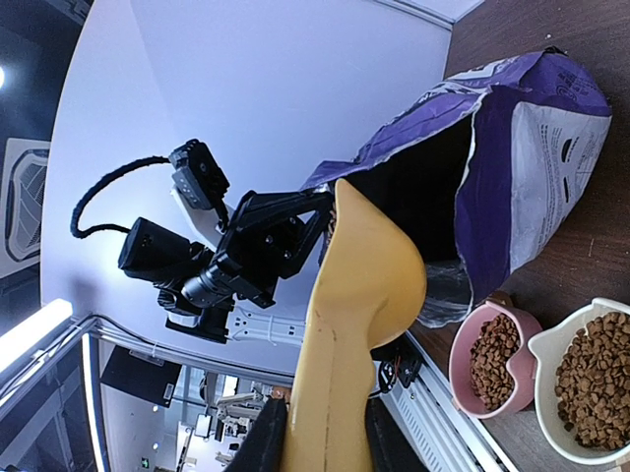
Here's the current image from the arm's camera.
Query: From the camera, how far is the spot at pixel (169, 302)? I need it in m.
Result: ~0.357 metres
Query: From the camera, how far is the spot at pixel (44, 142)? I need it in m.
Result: ~1.770 metres
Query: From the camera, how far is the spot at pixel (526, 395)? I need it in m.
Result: ~0.255 metres
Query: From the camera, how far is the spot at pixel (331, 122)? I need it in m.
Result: ~0.737 metres
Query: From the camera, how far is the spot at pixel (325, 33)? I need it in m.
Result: ~0.698 metres
